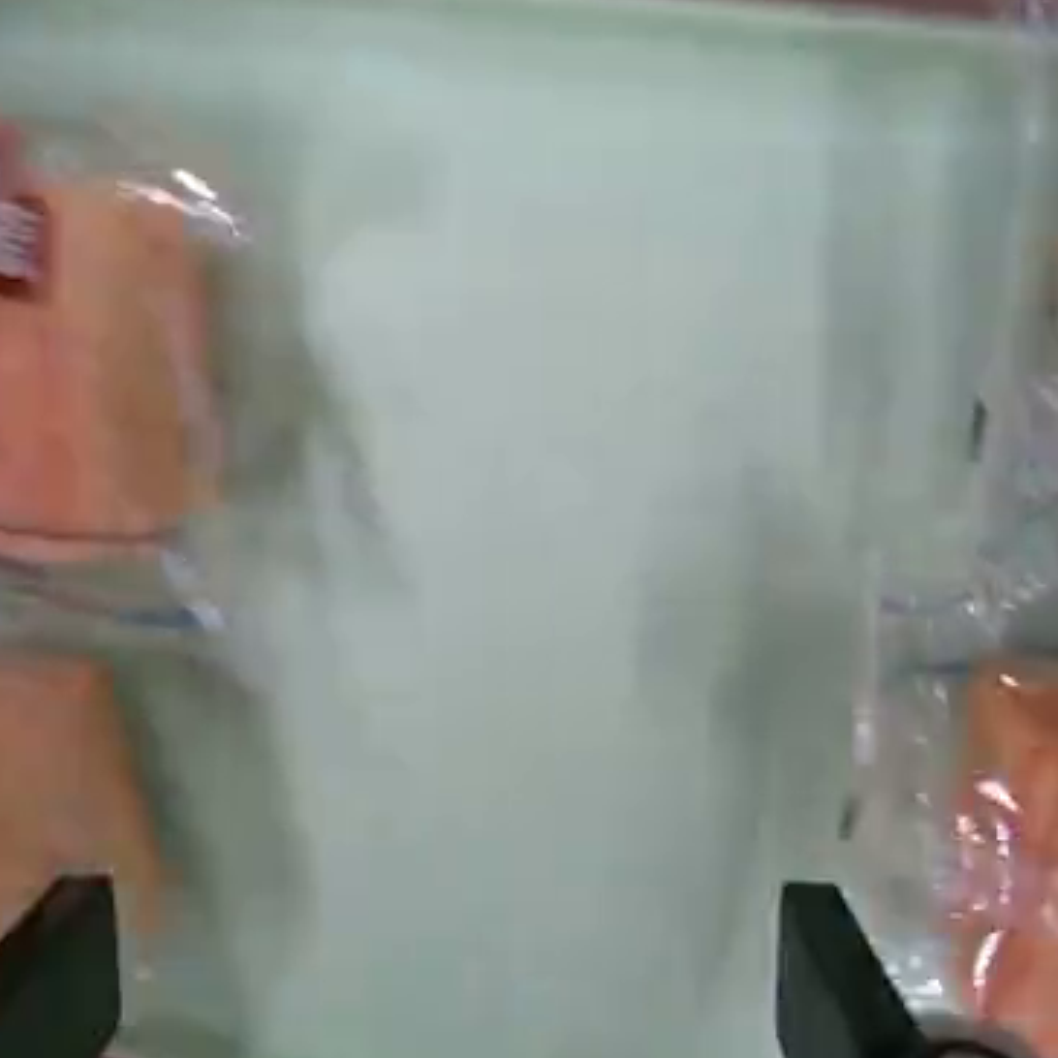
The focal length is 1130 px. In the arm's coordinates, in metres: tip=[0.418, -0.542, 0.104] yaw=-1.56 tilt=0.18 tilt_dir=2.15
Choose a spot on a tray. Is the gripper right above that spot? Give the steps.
Tray: at (539, 547)
Where the gripper would land: (554, 653)
Error right in the image ≈ -0.003 m
Error up in the image ≈ 0.025 m
Image right, in the arm's axes = (cos(yaw), sin(yaw)) = (cos(-1.56), sin(-1.56)) = (0.011, -1.000)
Image up, in the arm's axes = (-sin(yaw), cos(yaw)) = (1.000, 0.011)
Move = error right · image right + error up · image up = -0.003 · (0.011, -1.000) + 0.025 · (1.000, 0.011) = (0.025, 0.003) m
New position = tip + move = (0.418, -0.542) + (0.025, 0.003) = (0.443, -0.539) m
Distance to move = √(0.025² + 0.003²) = 0.025 m
Lined up (within 0.02 m)? 0.025 ≥ 0.02, so no
